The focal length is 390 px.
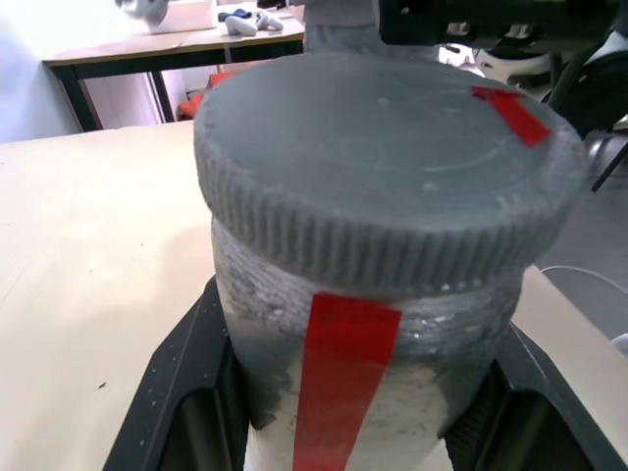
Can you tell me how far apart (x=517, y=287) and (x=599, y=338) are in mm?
229

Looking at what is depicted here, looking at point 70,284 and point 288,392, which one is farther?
point 70,284

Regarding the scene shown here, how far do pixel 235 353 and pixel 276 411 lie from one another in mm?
12

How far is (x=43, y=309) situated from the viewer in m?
0.274

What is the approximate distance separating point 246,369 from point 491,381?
40 millimetres

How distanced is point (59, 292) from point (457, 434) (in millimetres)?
308

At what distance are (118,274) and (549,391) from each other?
30.6cm

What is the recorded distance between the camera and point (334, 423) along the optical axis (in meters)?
0.060

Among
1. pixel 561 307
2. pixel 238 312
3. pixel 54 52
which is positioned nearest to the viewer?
pixel 238 312

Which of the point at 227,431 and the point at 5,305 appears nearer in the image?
the point at 227,431

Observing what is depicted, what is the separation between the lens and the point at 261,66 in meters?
0.071

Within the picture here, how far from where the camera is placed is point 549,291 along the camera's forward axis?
0.862 ft

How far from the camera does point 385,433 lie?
62 mm

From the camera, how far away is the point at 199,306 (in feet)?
0.232

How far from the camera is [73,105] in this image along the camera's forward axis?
984 mm

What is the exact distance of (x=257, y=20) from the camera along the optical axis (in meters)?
1.067

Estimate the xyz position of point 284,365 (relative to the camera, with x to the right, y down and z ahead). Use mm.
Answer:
(-4, 19, 57)

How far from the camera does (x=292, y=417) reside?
0.062m

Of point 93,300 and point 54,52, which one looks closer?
point 93,300

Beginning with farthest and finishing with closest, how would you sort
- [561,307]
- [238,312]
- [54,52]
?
1. [54,52]
2. [561,307]
3. [238,312]

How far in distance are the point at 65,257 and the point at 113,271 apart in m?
0.055

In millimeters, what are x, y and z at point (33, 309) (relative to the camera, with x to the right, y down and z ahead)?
(-202, 53, 275)

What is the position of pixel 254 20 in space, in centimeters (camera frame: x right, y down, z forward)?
(-16.8, -61.5, 108.3)
